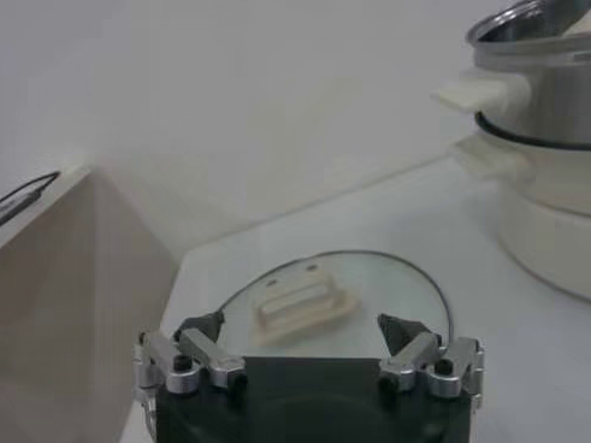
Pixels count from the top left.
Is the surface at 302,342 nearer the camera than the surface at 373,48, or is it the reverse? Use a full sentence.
The nearer to the camera, of the surface at 302,342 and the surface at 373,48, is the surface at 302,342.
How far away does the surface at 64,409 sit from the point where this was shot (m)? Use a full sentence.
The estimated depth of the surface at 64,409 from the camera is 0.870 meters.
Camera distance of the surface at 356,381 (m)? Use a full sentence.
Looking through the camera, the surface at 356,381 is about 0.155 meters away.
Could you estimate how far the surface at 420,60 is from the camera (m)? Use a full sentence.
Looking through the camera, the surface at 420,60 is about 0.585 meters away.
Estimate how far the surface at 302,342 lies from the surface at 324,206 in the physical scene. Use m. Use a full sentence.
The surface at 302,342 lies at a distance from the surface at 324,206 of about 0.293 meters.
